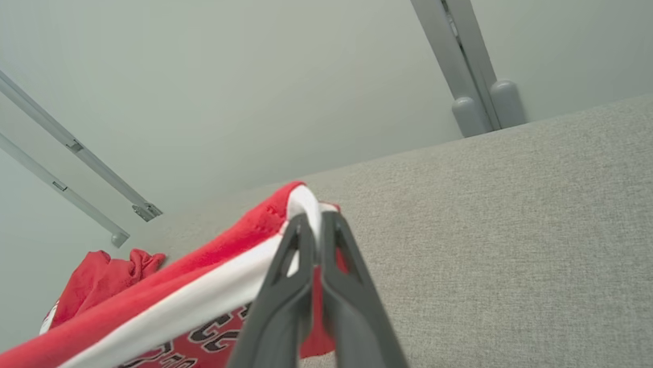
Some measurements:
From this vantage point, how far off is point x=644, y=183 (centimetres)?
24.8 centimetres
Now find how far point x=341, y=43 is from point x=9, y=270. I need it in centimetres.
82.2 centimetres
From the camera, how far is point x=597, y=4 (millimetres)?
487 millimetres
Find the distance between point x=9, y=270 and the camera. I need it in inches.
30.9 inches
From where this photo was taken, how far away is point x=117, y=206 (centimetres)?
99.6 centimetres
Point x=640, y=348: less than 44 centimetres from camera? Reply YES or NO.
YES
